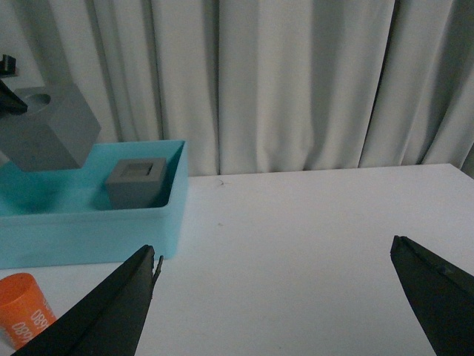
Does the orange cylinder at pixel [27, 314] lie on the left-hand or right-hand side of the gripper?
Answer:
left
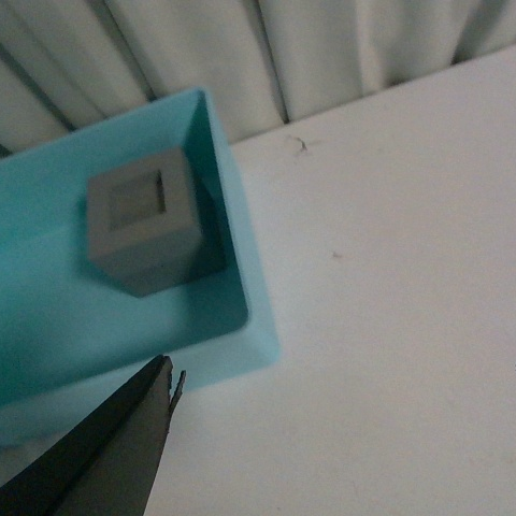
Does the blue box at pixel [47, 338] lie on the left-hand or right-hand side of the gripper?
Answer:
left
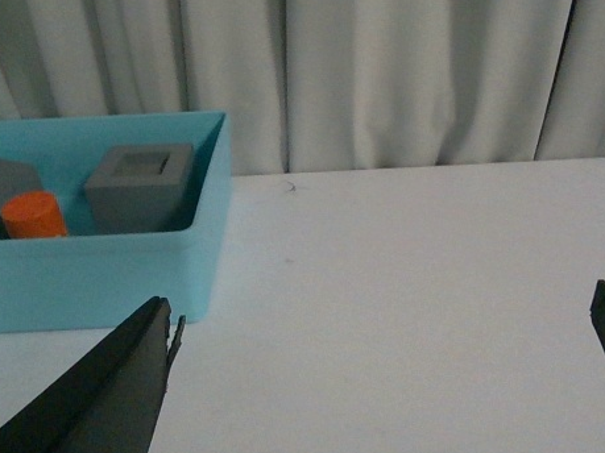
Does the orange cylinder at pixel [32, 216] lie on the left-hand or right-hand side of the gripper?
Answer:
left
